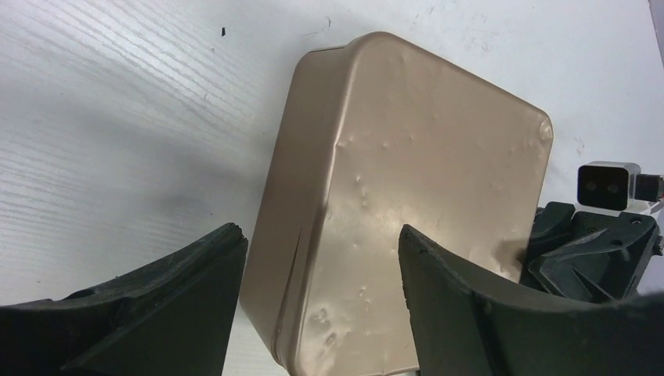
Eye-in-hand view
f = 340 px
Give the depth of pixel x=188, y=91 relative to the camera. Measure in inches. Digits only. 7
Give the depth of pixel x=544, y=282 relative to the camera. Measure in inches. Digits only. 9
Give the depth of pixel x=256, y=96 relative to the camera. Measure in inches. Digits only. 8
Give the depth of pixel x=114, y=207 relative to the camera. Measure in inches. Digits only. 7
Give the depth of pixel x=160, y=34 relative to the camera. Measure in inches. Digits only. 6
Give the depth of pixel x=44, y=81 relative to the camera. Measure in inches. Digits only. 6
